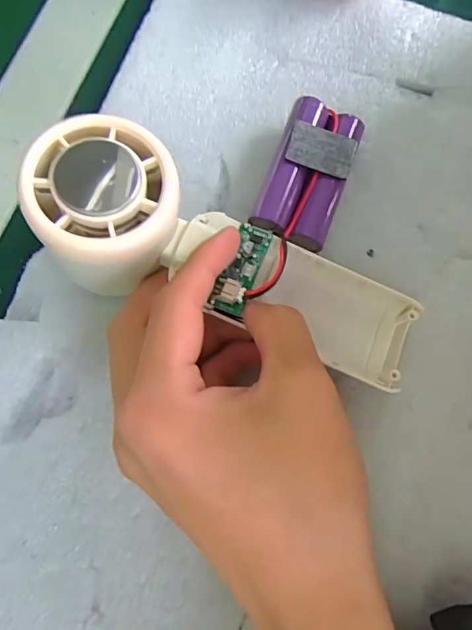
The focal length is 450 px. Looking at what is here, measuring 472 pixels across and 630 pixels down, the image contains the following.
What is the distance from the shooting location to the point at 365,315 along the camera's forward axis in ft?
0.657

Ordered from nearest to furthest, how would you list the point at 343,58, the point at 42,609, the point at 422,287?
the point at 42,609, the point at 422,287, the point at 343,58

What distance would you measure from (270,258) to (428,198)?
0.089m

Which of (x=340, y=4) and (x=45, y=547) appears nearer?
(x=45, y=547)

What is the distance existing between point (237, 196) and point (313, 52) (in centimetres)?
9.1

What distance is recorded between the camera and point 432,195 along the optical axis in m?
0.222

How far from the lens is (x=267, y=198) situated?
203 millimetres

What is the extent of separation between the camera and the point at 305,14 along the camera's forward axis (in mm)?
242

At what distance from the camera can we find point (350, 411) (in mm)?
197

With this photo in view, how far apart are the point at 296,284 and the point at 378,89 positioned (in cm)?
11.9

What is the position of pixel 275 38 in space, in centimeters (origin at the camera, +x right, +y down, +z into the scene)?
(2.1, -14.8, 24.1)

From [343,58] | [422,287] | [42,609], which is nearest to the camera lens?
[42,609]

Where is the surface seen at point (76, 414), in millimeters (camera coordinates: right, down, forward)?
(-70, 44, 197)

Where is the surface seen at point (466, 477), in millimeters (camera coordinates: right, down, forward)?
(98, 69, 190)

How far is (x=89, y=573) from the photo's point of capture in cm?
17.9

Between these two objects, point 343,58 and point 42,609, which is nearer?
point 42,609

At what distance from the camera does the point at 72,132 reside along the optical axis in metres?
0.163

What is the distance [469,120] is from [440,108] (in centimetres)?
1.6

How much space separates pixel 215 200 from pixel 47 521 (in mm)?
161

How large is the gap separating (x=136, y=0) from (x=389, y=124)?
0.166 m

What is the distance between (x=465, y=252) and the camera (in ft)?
0.703

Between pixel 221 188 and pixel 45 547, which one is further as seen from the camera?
pixel 221 188

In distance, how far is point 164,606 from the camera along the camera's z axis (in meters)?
0.177
